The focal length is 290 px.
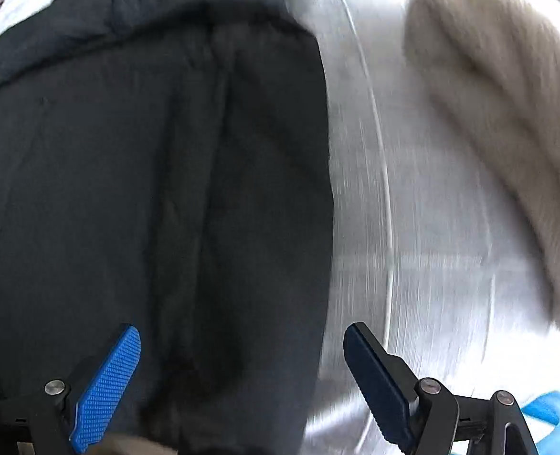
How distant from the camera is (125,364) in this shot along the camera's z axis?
87mm

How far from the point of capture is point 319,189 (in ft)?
0.60

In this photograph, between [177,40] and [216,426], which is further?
[177,40]

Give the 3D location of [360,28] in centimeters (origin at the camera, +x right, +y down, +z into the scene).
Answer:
(8.2, -18.7, 22.6)

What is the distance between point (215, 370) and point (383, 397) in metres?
0.10

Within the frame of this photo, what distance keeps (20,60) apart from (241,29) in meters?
0.33

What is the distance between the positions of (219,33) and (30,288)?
0.28 meters

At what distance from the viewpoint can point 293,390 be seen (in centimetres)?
14.2

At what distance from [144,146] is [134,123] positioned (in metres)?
0.03

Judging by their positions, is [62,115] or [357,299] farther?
[62,115]

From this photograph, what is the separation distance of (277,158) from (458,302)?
5.66 inches

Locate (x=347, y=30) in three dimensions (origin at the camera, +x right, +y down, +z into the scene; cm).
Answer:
(6.9, -18.4, 22.7)

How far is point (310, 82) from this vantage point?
0.21 meters

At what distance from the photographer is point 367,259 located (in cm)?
16.5

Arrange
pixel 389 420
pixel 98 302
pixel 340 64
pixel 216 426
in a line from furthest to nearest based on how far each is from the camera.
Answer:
pixel 340 64 > pixel 98 302 > pixel 216 426 > pixel 389 420

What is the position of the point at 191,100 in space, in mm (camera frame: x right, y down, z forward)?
(-69, -104, 217)

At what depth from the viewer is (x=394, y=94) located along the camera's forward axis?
192 mm

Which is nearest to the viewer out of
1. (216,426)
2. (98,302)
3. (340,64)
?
(216,426)

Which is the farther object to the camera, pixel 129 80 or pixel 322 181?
pixel 129 80

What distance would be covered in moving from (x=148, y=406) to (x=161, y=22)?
14.27 inches

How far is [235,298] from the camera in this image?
0.524 feet

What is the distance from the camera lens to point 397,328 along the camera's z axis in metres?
0.15

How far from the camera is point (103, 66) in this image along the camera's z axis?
24.6 cm
